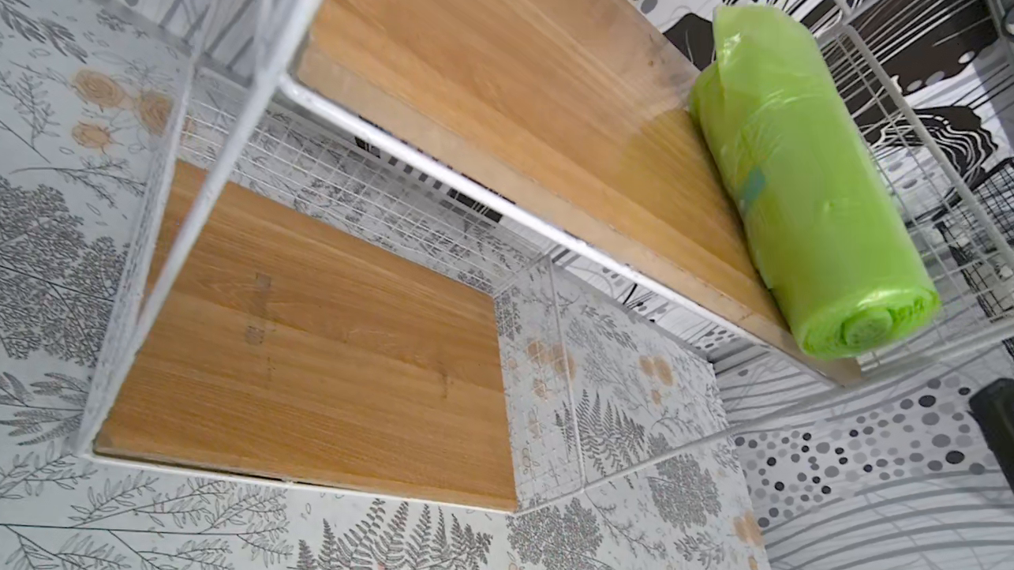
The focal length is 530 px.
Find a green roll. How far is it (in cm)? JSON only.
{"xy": [828, 241], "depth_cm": 20.2}
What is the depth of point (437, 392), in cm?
41.6
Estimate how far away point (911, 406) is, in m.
0.663
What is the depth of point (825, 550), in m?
0.691
